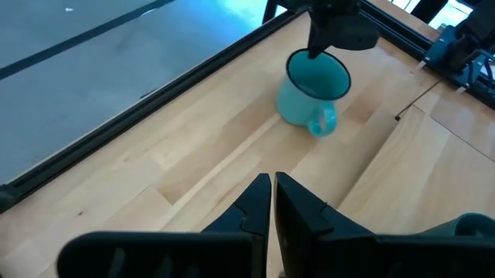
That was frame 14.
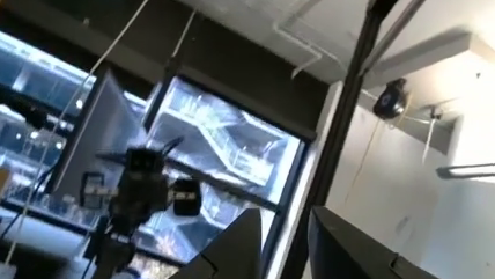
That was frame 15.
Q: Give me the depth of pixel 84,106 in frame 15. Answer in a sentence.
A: It's roughly 981 millimetres from the lens.
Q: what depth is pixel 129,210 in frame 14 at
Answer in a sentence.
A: It's 355 millimetres away.
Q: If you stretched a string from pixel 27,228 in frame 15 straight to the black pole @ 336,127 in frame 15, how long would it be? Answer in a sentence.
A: I get 1031 millimetres.
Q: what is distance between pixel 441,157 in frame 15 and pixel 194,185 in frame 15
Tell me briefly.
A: 3616 millimetres or so.
